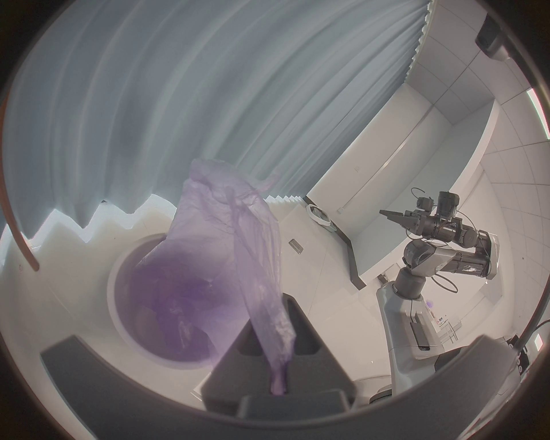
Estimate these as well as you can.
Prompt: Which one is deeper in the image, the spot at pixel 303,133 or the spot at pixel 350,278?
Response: the spot at pixel 350,278

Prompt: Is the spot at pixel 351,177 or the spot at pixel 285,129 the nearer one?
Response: the spot at pixel 285,129

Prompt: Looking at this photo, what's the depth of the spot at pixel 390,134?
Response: 1.61 m

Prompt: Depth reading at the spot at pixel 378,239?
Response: 1.50 m

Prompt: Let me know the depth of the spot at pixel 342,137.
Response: 1.42 m

